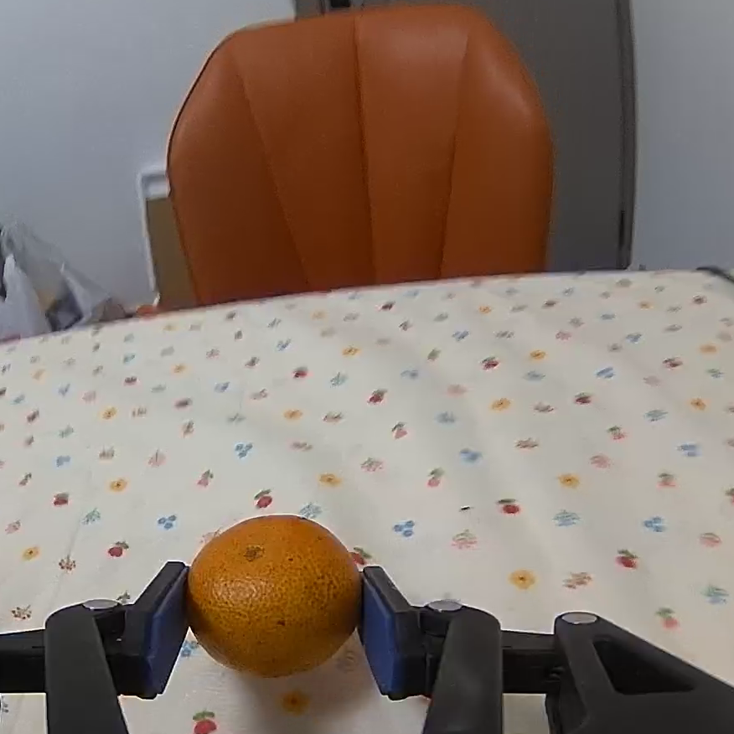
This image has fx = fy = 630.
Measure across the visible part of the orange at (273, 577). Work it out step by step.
True span ≈ 3.5 cm
Opposite edges: (273, 516), (273, 676)
Span in pixels = 676 − 516 = 160 px
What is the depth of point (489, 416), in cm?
24.5
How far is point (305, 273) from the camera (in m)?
0.846
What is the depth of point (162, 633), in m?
0.106
